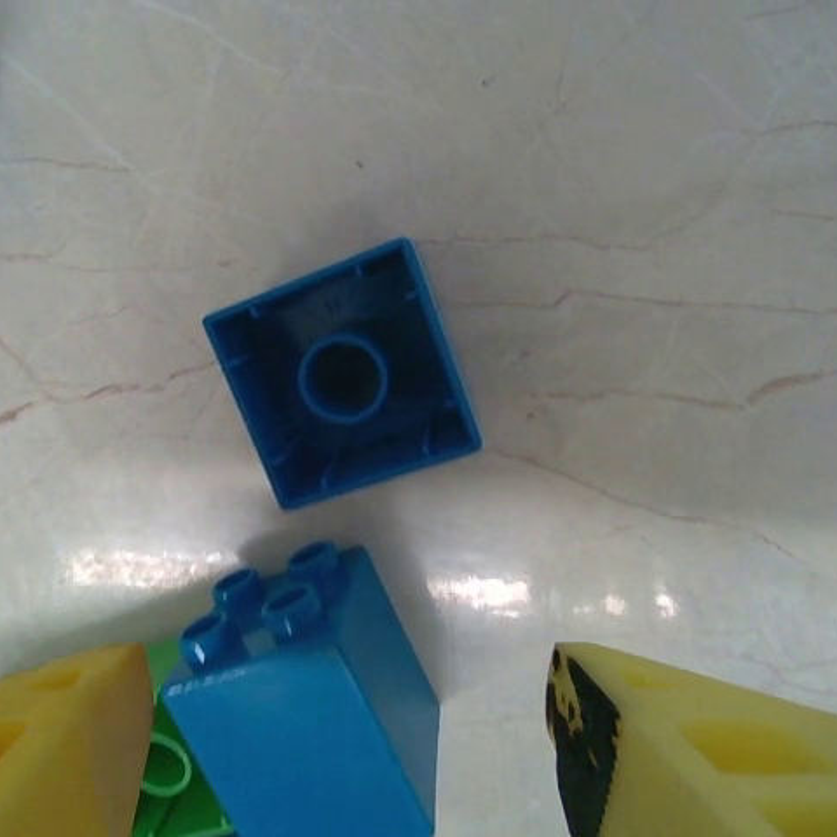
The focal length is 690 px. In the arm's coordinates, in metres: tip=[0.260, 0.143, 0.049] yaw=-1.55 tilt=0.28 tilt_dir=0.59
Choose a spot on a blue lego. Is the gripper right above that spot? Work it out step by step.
Blue lego: at (302, 700)
Spot straight below the gripper: (358, 637)
Offset right in the image ≈ -0.008 m
Offset up in the image ≈ -0.009 m
Image right, in the arm's axes = (cos(yaw), sin(yaw)) = (cos(-1.55), sin(-1.55)) = (0.021, -1.000)
Image up, in the arm's axes = (-sin(yaw), cos(yaw)) = (1.000, 0.021)
Move = offset right × image right + offset up × image up = -0.008 × (0.021, -1.000) + (-0.009) × (1.000, 0.021) = (-0.009, 0.008) m
New position = tip + move = (0.260, 0.143) + (-0.009, 0.008) = (0.251, 0.151) m
Length of the move = √((-0.009)² + 0.008²) = 0.012 m
Lined up (within 0.02 m)? 0.012 < 0.02, so yes
